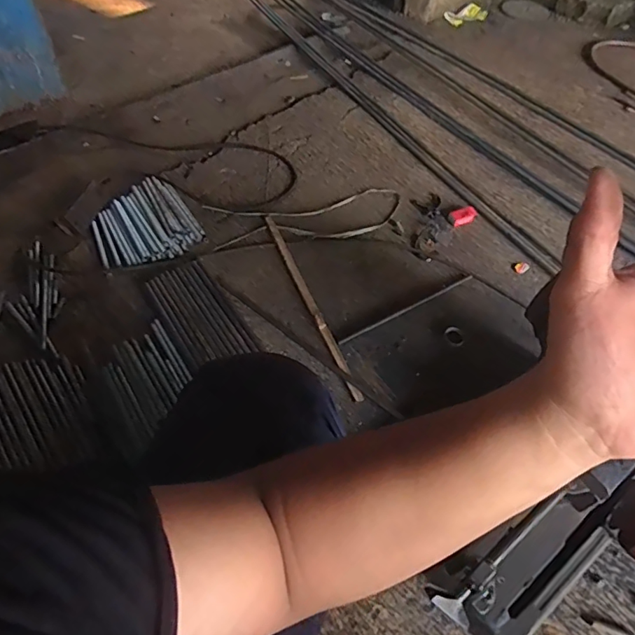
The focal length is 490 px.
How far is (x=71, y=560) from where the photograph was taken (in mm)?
192

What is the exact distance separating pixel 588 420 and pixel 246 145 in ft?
4.15

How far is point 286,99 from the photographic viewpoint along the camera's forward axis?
4.864 ft

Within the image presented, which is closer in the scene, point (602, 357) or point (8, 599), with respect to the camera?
point (8, 599)

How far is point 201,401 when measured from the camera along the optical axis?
1.454ft

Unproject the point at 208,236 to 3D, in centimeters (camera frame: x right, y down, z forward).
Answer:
(-25.6, -19.0, 114.1)

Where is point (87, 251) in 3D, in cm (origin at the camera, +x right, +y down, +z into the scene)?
(-52.1, -14.9, 110.3)

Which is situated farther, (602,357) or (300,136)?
(300,136)

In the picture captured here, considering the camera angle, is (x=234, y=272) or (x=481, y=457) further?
(x=234, y=272)

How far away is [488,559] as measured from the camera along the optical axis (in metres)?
0.66

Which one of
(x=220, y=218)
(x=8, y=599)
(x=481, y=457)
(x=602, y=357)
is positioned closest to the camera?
(x=8, y=599)

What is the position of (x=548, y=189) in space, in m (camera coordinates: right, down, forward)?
(0.601, -0.334, 1.275)

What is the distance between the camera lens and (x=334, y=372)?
3.082 feet

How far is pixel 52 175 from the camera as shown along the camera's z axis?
49.96 inches

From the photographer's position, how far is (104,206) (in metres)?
1.16

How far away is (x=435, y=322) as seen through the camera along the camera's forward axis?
1005mm

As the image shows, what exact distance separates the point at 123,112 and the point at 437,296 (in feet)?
3.44

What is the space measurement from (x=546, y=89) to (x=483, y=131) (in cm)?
35.9

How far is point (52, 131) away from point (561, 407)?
62.43 inches

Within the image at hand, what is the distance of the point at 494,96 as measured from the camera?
1501 mm

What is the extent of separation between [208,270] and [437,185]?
0.63m

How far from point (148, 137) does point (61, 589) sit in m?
1.42

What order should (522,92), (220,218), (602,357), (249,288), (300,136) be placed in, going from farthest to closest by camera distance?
(522,92), (300,136), (220,218), (249,288), (602,357)
